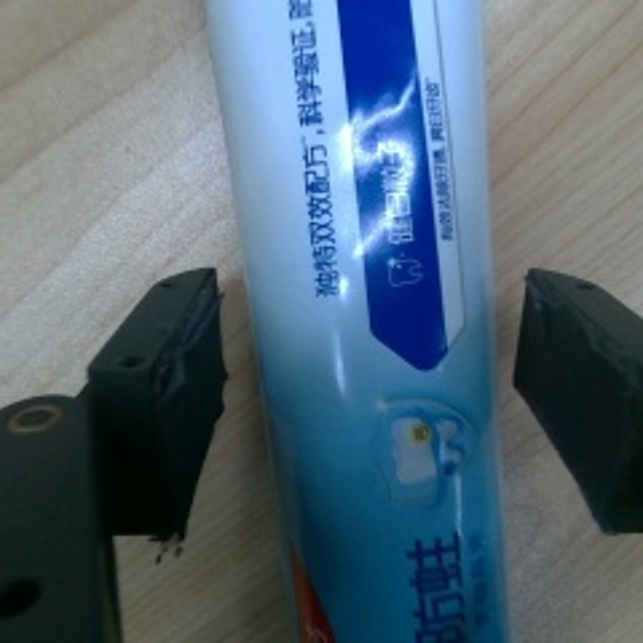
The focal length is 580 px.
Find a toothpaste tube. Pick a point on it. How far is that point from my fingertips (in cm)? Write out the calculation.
Where the fingertips would meet: at (384, 360), depth ≈ 11.4 cm
Toothpaste tube: at (349, 73), depth ≈ 8.3 cm
Forward = object depth - fingertip depth = 8.3 - 11.4 = -3.1 cm
Right of the fingertips ≈ -0.8 cm
Down from the fingertips ≈ -4.3 cm
Straight-line distance = √(forward² + right² + down²) = √((-3.1)² + (-0.8)² + (-4.3)²) = 5.4 cm
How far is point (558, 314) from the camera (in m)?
0.09
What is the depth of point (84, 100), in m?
0.11
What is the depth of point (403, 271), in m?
0.08
